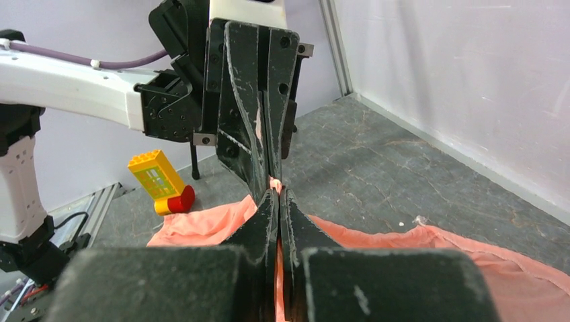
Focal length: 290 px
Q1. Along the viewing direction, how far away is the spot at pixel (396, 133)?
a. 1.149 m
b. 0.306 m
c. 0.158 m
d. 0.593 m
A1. d

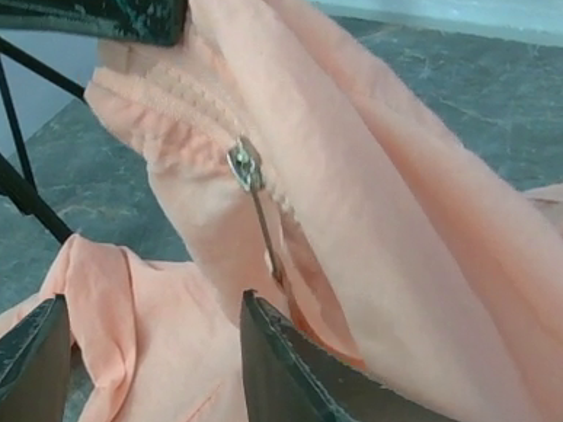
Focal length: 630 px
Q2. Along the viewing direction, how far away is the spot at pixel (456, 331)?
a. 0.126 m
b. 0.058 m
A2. a

